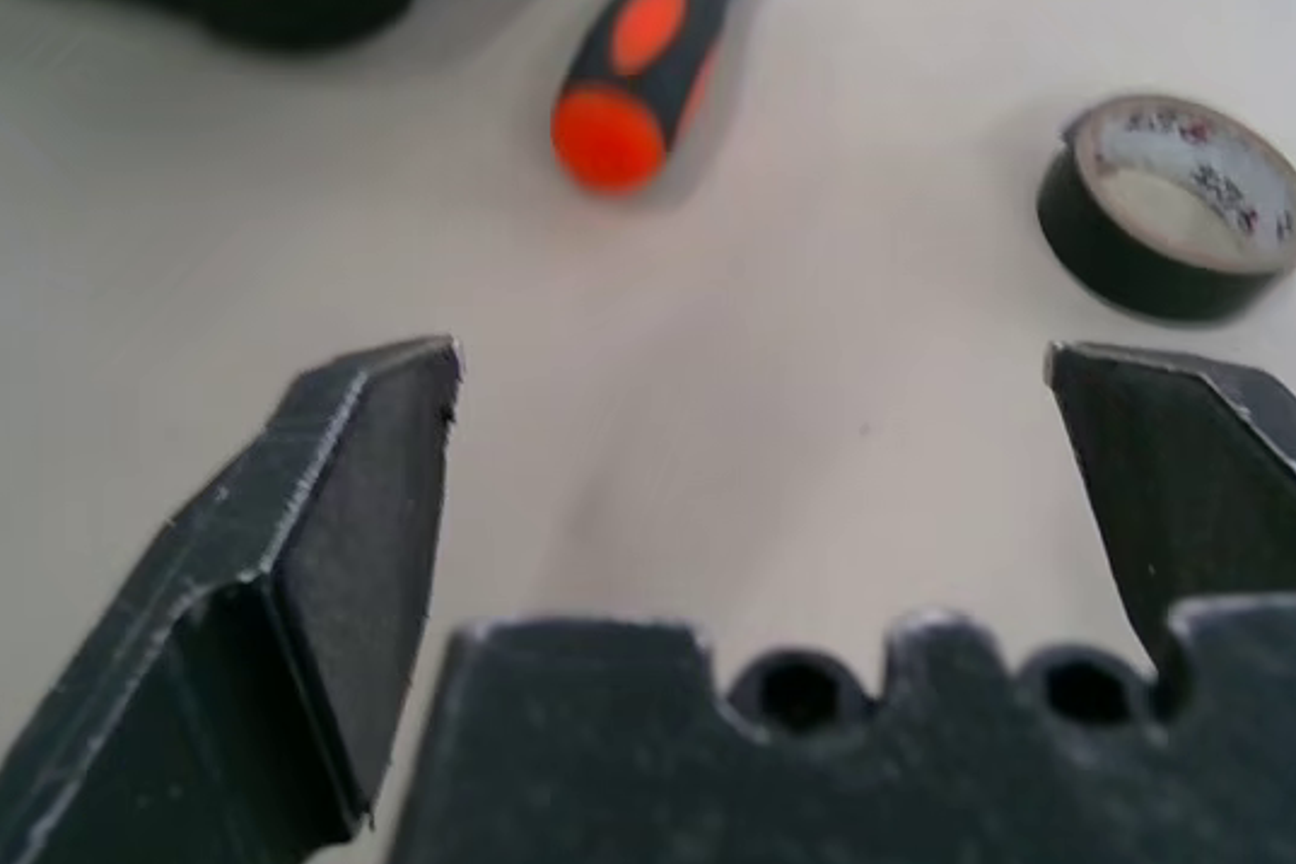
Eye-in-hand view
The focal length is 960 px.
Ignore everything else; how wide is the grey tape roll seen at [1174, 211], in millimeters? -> approximately 55 mm
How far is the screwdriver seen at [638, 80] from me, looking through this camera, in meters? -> approximately 0.202 m
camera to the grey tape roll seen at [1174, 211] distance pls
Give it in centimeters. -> approximately 21.8 cm
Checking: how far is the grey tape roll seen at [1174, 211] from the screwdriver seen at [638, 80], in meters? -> approximately 0.126 m
